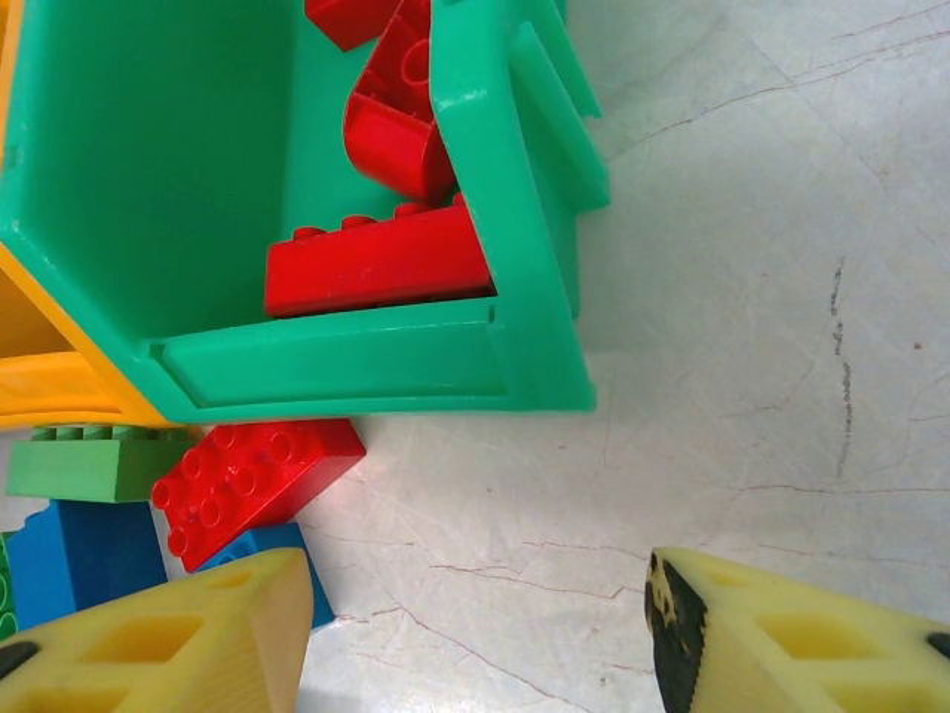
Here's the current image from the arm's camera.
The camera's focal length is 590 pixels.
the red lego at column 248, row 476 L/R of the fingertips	left
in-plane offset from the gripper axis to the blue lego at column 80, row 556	5 inches to the left and 3 inches down
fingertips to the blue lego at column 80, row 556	6 inches
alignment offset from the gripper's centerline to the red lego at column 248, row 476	2 inches to the left and 1 inch down
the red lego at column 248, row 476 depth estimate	6 inches
